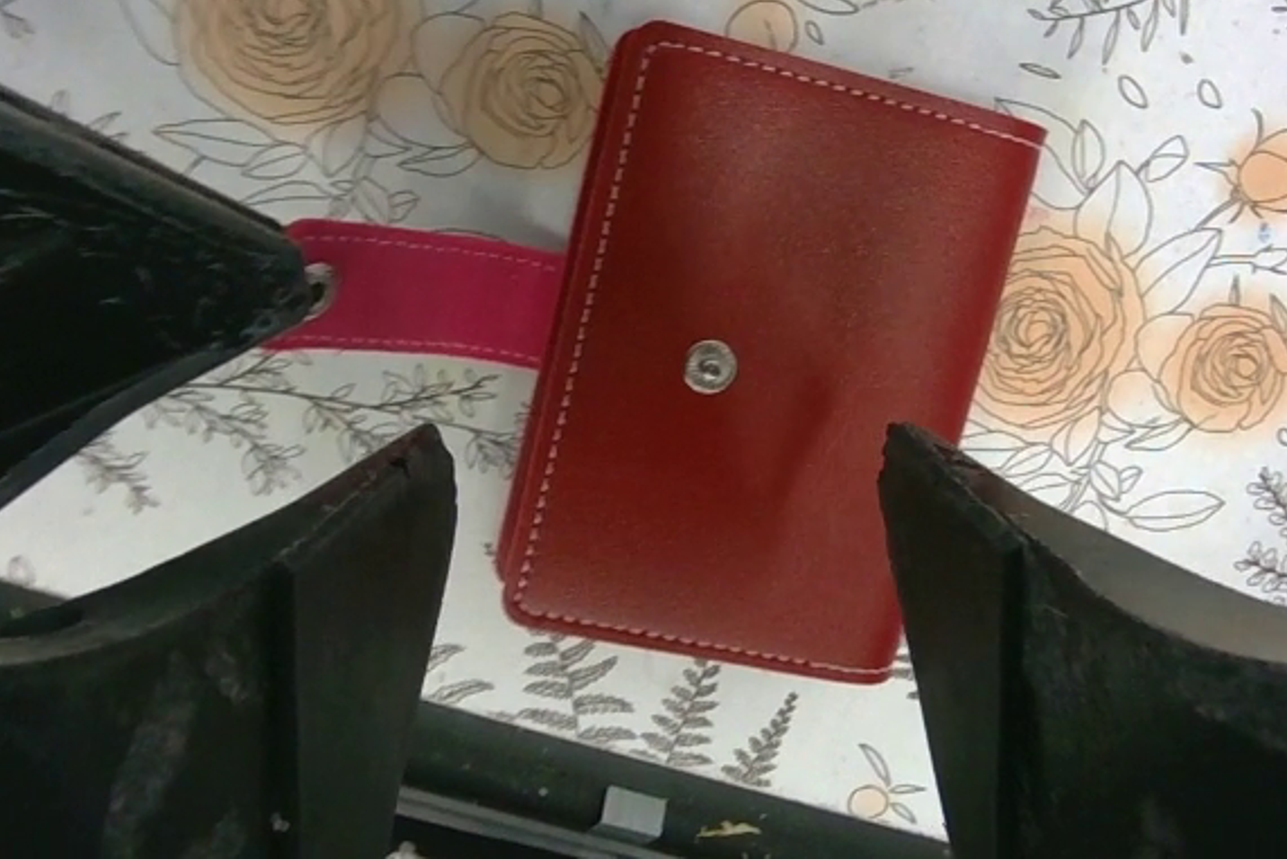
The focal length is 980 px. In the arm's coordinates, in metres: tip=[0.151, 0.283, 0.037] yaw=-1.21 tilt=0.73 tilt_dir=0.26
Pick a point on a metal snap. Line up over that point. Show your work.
Metal snap: pixel (713, 357)
Going straight down, the gripper lands at: (659, 425)
Error right in the image ≈ 0.008 m
Error up in the image ≈ 0.011 m
Image right, in the arm's axes = (cos(yaw), sin(yaw)) = (cos(-1.21), sin(-1.21)) = (0.353, -0.936)
Image up, in the arm's axes = (-sin(yaw), cos(yaw)) = (0.936, 0.353)
Move = error right × image right + error up × image up = 0.008 × (0.353, -0.936) + 0.011 × (0.936, 0.353) = (0.013, -0.004) m
Goal = tip + move = (0.151, 0.283) + (0.013, -0.004) = (0.164, 0.279) m
Length of the move = √(0.013² + (-0.004)²) = 0.014 m
Lined up before the move (within 0.02 m)? 0.014 < 0.02, so yes
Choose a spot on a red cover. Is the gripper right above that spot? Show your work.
Red cover: pixel (805, 195)
Going straight down, the gripper lands at: (659, 425)
Error right in the image ≈ 0.024 m
Error up in the image ≈ 0.038 m
Image right, in the arm's axes = (cos(yaw), sin(yaw)) = (cos(-1.21), sin(-1.21)) = (0.353, -0.936)
Image up, in the arm's axes = (-sin(yaw), cos(yaw)) = (0.936, 0.353)
Move = error right × image right + error up × image up = 0.024 × (0.353, -0.936) + 0.038 × (0.936, 0.353) = (0.044, -0.009) m
Goal = tip + move = (0.151, 0.283) + (0.044, -0.009) = (0.195, 0.274) m
Length of the move = √(0.044² + (-0.009)²) = 0.045 m
Lined up (within 0.02 m)? 0.045 ≥ 0.02, so no
